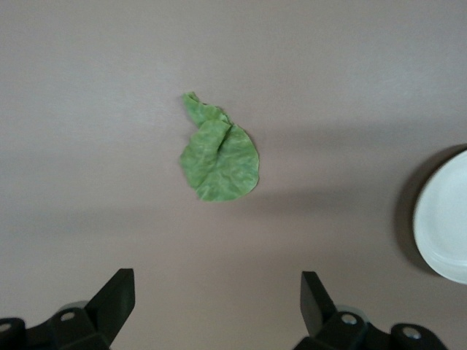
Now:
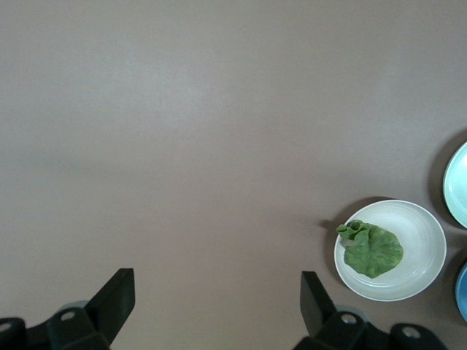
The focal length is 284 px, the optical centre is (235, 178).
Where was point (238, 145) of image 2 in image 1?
[248, 126]
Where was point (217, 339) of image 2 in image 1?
out of view
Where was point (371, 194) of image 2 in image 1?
[444, 145]
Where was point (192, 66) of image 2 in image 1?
[155, 30]
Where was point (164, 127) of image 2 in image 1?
[139, 127]
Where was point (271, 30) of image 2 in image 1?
out of view
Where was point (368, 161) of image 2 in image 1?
[431, 101]
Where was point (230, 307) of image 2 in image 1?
[289, 339]
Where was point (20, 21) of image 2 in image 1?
out of view
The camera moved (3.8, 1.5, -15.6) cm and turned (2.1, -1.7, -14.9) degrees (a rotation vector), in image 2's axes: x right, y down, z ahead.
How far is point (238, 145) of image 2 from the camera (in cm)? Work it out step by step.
Same point in image 1: (248, 126)
Lens distortion: small
With the camera's turn undone = (248, 126) rotated by (-2.1, 1.7, 14.9) degrees = (268, 143)
Shift in x = 268 − 238 = 30 px
Pixels from centre = 268 − 235 = 33 px
Depth = (focal length × move right − pixels from centre × move ahead) / shift = (284 × 3.8 − 33 × (-15.6)) / 30 = (1079.2 − (-514.8)) / 30 = 1594 / 30 = 53.1 cm
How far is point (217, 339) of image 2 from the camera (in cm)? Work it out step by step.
Same point in image 1: out of view, so can't triangulate
Depth by eye ≈ 59.8 cm
